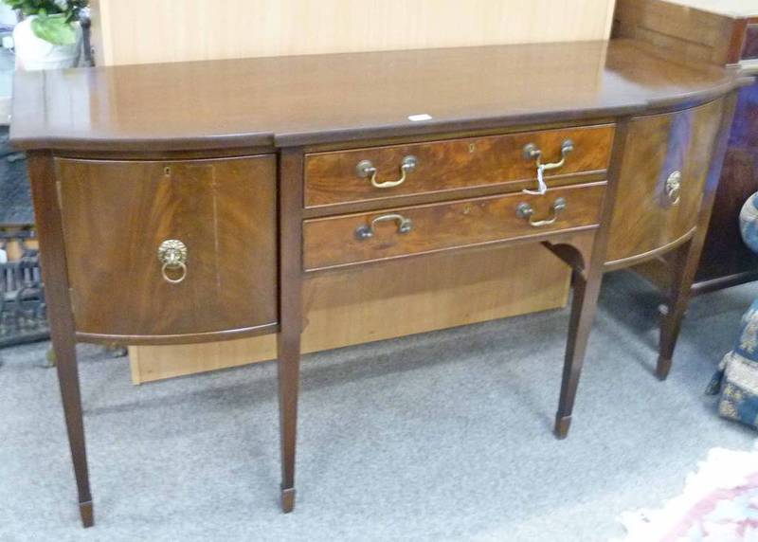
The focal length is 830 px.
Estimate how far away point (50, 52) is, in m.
1.703
